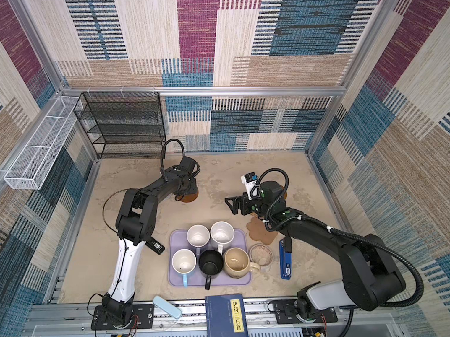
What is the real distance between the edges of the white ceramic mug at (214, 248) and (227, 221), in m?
0.113
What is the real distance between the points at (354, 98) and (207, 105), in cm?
60.9
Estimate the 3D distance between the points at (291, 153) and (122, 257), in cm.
103.2
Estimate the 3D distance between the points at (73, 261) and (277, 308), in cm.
78.5
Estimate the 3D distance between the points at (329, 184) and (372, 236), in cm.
70.6
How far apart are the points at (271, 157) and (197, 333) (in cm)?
87.6
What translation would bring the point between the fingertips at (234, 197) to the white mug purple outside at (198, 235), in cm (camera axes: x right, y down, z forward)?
-14.4, 15.5, 0.2
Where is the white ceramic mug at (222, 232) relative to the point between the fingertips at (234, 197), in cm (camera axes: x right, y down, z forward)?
-4.4, 14.6, 1.9
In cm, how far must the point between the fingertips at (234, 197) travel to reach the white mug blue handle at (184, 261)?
31.3
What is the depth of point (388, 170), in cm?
76.6
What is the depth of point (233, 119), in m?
1.108
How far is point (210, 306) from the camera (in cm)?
75.7
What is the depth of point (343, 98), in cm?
98.2
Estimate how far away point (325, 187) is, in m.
1.130
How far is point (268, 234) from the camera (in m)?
0.928
